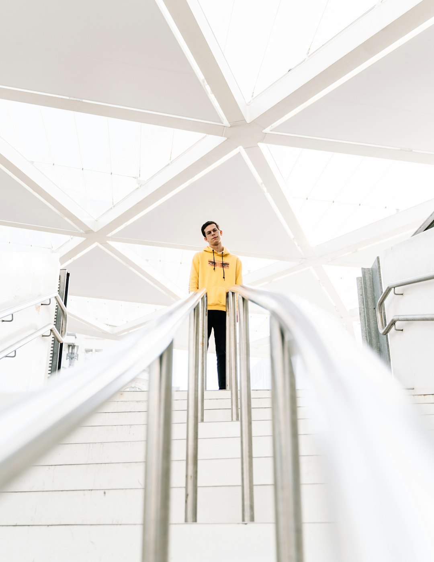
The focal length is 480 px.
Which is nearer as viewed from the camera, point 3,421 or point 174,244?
point 3,421

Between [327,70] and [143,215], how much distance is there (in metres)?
6.55

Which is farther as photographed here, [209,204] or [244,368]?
[209,204]

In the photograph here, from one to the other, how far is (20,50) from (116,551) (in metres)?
7.35

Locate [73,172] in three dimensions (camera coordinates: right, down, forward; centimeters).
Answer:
(-347, -262, 1172)

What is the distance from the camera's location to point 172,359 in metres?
1.15

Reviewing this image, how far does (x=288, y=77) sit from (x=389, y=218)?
585 cm

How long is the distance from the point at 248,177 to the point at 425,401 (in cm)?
781

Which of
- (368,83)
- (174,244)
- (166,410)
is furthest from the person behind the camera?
(174,244)

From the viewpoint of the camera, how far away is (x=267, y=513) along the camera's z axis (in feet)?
7.97

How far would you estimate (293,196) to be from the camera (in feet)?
39.4

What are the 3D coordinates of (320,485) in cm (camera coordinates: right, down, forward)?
(11, 22, 51)

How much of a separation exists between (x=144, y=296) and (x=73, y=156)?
8.76 meters

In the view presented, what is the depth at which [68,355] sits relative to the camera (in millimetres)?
15414

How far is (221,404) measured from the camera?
4.20 metres

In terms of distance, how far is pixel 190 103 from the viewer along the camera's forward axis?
833cm

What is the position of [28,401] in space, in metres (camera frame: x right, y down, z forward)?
(-0.20, 0.13, 0.52)

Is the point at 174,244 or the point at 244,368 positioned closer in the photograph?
the point at 244,368

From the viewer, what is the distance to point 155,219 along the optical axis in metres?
12.9

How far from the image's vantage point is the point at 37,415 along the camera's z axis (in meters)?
0.50

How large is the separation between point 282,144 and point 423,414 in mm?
9716

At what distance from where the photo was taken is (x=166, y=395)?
1060 millimetres

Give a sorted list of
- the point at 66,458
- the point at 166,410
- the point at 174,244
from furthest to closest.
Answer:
the point at 174,244, the point at 66,458, the point at 166,410
